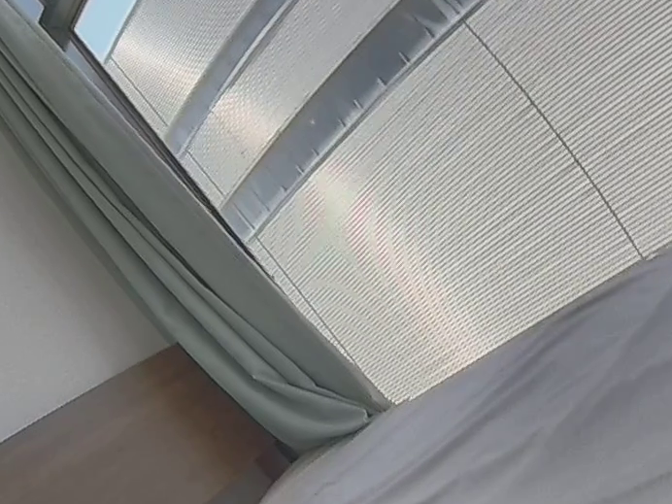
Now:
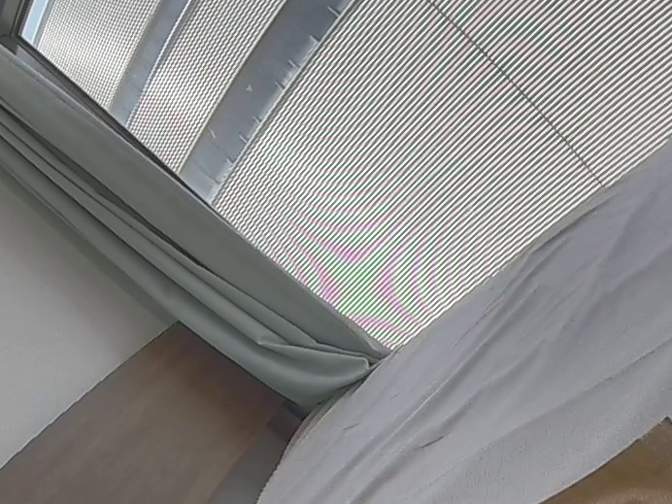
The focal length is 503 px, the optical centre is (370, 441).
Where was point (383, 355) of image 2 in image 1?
[383, 409]
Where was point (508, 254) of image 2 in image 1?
[531, 321]
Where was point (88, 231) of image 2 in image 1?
[104, 236]
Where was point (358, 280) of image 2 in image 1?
[370, 327]
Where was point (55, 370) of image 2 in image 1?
[44, 373]
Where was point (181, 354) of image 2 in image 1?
[175, 376]
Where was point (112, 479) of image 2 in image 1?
[78, 496]
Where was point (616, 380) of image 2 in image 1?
out of view
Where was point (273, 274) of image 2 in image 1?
[281, 308]
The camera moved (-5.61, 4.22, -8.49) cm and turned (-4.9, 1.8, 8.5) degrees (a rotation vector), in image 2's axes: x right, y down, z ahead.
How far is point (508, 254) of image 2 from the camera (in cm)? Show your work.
Match in image 1: (531, 321)
Lens distortion: too large to triangulate
Depth ≈ 112.9 cm
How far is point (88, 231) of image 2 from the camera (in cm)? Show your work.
Match in image 1: (104, 236)
Lens distortion: too large to triangulate
Depth ≈ 118.6 cm
